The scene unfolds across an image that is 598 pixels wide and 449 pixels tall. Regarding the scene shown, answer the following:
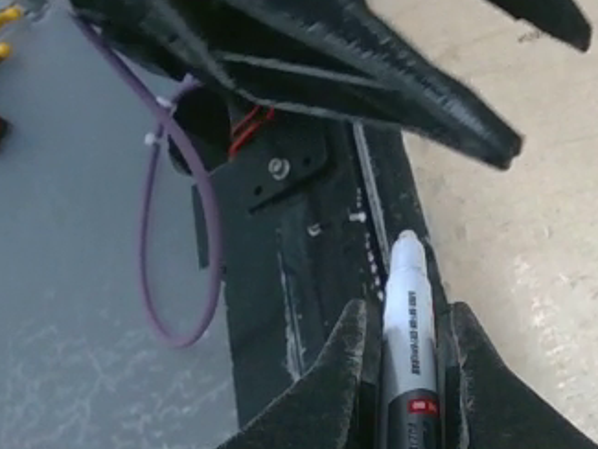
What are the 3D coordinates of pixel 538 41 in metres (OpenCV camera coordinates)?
(0.130, -0.100, 0.421)

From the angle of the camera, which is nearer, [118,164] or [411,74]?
[411,74]

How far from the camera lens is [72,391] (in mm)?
578

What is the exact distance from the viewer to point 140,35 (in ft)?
1.476

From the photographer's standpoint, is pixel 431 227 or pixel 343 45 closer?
pixel 343 45

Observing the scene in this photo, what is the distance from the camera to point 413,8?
49.2 centimetres

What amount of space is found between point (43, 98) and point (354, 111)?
587 millimetres

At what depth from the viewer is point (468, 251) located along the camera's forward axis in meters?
0.409

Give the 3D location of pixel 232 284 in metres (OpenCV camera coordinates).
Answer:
(-0.039, 0.037, 0.508)

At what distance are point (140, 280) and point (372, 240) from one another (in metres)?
0.190

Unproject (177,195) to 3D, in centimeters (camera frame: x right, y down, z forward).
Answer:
(-8.1, -2.0, 57.2)

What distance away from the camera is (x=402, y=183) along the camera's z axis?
0.453m

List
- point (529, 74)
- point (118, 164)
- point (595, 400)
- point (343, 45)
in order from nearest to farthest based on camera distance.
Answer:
1. point (343, 45)
2. point (595, 400)
3. point (529, 74)
4. point (118, 164)

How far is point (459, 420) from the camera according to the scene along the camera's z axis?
3.67 inches

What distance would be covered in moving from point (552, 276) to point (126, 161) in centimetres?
36.6

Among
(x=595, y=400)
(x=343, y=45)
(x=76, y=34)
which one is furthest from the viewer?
(x=76, y=34)

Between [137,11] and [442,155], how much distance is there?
180mm

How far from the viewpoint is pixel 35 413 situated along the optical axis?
601 mm

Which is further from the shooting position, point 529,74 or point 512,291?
point 529,74

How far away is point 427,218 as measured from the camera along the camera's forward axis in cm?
43.3

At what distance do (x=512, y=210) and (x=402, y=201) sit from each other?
0.071m

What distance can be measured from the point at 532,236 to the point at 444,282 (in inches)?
2.06

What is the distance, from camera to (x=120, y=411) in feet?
1.769
